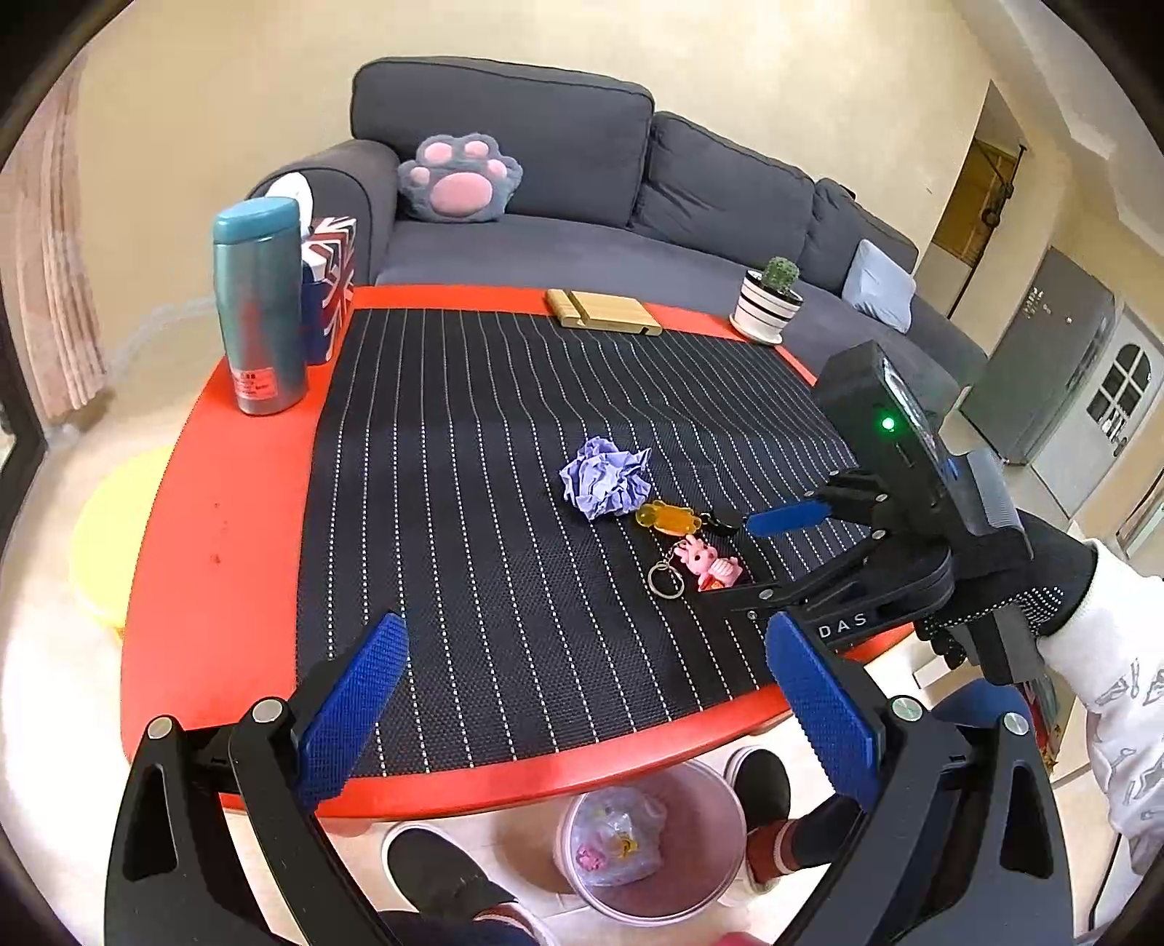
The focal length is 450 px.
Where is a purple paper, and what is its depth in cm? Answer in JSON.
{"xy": [604, 481], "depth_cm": 27.2}
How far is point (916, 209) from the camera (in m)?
1.541
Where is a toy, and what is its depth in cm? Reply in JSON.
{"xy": [717, 573], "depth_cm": 26.5}
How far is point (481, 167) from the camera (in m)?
0.777
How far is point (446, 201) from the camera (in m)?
0.784
